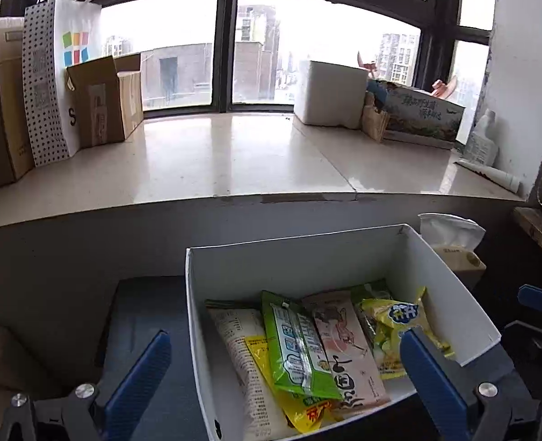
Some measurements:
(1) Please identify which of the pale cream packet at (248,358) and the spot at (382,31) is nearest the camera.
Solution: the pale cream packet at (248,358)
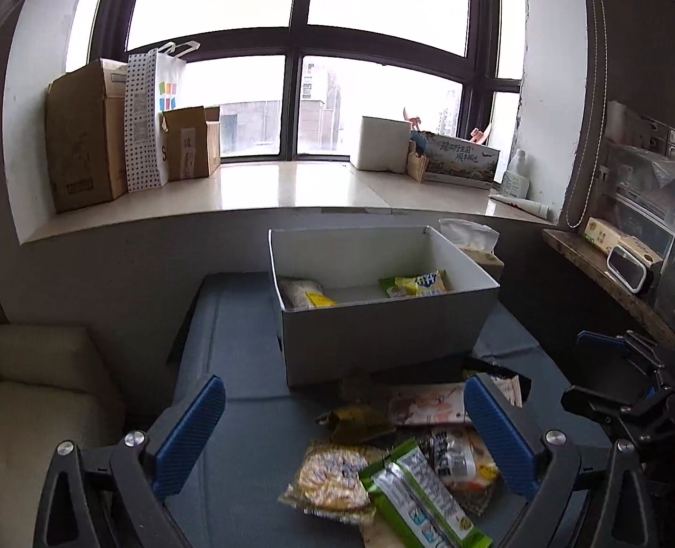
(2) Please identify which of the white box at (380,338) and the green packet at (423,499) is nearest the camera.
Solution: the green packet
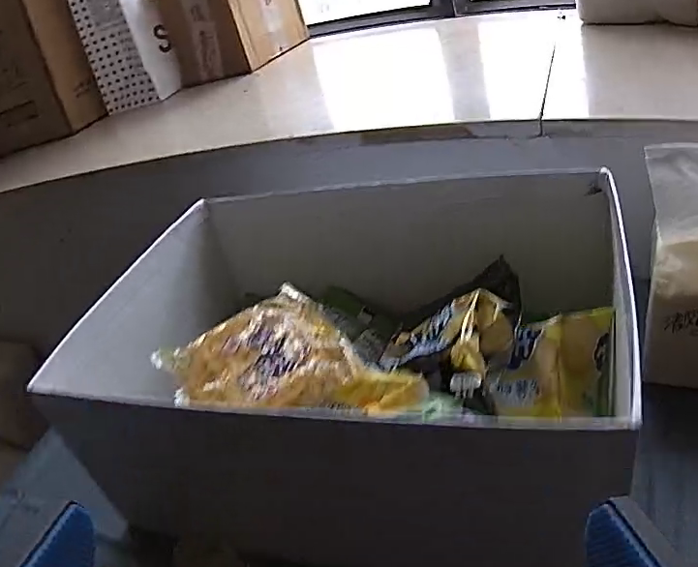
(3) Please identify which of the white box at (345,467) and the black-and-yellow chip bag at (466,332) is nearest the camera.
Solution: the white box
